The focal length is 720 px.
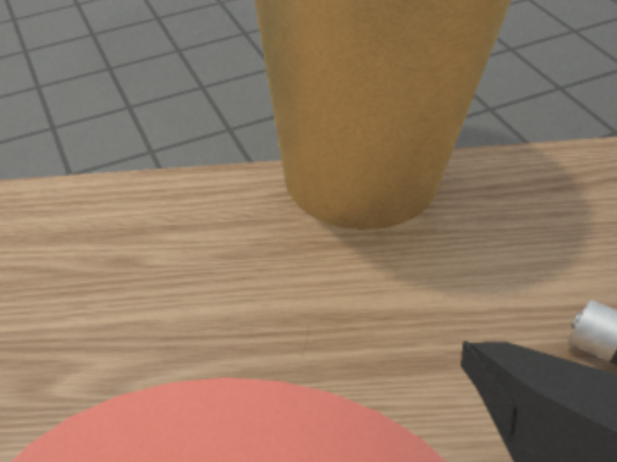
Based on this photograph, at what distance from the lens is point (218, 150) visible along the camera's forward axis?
0.285m

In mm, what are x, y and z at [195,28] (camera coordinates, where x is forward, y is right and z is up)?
(350, -55, 98)

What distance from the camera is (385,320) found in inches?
8.87

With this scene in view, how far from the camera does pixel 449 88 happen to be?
0.695 ft

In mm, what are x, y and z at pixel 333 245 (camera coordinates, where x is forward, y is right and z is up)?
(248, 8, -5)

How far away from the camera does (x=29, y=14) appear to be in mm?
361

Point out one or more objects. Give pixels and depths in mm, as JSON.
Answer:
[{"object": "cup", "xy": [380, 36], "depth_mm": 190}]

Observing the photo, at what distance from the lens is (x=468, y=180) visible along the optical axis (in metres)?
0.273

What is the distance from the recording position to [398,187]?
23.8cm

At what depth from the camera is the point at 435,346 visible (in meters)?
0.219

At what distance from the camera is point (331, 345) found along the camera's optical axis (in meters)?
0.218
